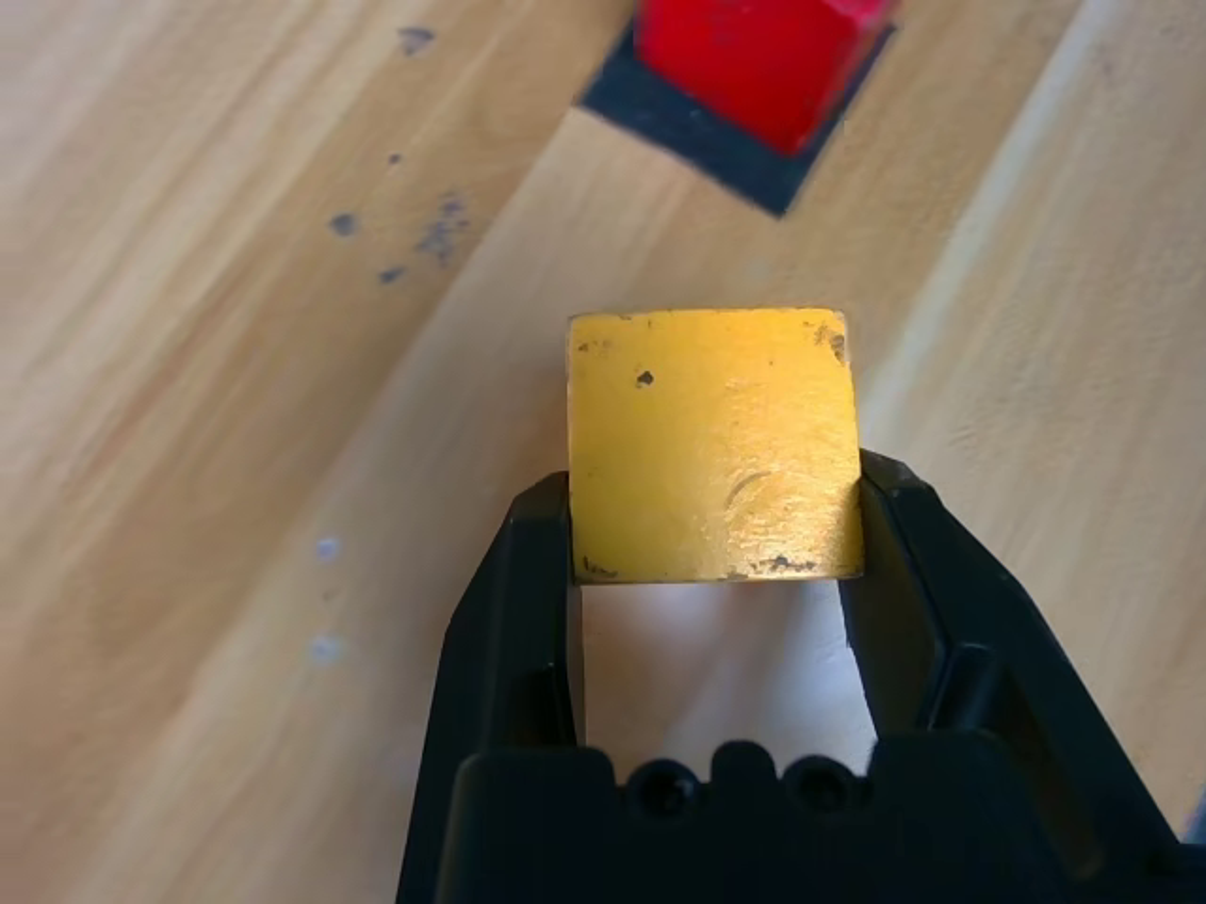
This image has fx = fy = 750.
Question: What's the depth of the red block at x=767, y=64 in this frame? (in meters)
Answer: 0.132 m

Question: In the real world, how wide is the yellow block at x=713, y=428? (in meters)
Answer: 0.038 m

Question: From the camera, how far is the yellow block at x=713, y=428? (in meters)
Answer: 0.099 m

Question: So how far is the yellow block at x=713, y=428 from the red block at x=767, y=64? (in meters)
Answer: 0.075 m

